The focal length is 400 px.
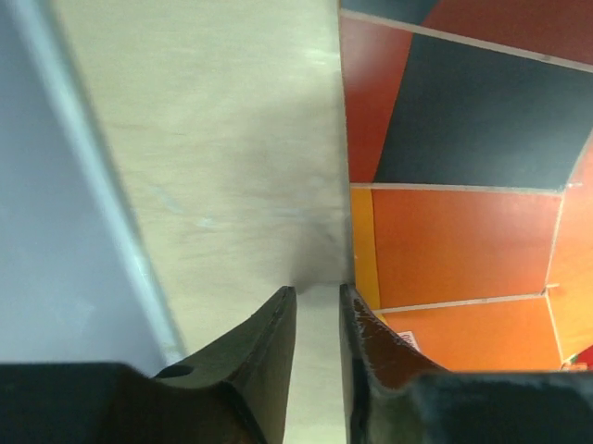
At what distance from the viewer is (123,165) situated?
0.476ft

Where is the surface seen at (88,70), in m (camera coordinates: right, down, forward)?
(-0.065, -0.048, 0.133)

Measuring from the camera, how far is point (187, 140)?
0.14m

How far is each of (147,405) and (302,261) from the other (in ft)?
0.35

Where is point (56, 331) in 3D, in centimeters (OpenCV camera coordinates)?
(-10.3, 4.7, 18.2)

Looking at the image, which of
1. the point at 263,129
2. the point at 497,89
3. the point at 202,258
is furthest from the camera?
the point at 202,258

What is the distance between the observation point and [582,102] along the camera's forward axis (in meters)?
0.10

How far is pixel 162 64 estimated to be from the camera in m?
0.13

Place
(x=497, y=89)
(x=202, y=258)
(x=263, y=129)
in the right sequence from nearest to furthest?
(x=497, y=89) → (x=263, y=129) → (x=202, y=258)

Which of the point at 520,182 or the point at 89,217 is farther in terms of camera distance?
the point at 89,217

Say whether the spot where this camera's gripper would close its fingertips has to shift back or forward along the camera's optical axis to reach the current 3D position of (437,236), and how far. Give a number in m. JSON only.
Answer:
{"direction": "back", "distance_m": 0.020}

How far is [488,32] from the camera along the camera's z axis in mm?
99

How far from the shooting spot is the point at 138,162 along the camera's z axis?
14.3 centimetres

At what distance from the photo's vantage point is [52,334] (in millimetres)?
180

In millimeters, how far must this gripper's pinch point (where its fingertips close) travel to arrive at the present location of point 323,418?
73

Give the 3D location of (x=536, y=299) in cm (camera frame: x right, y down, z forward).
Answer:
(8.6, 2.8, 13.4)

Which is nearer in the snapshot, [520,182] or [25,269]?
[520,182]

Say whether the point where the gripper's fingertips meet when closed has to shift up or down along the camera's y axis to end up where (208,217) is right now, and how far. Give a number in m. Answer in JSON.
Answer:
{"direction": "up", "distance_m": 0.028}

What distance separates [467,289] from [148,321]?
145mm

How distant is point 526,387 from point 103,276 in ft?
0.61

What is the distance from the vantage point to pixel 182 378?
6.8cm

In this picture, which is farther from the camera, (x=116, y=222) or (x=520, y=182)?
(x=116, y=222)

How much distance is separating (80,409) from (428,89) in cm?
10.7

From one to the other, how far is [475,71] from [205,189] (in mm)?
93

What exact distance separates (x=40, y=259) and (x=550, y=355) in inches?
8.17

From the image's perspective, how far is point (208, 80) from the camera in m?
0.12

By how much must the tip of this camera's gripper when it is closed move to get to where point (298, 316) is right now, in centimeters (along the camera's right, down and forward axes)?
(-0.7, 1.1, 1.0)
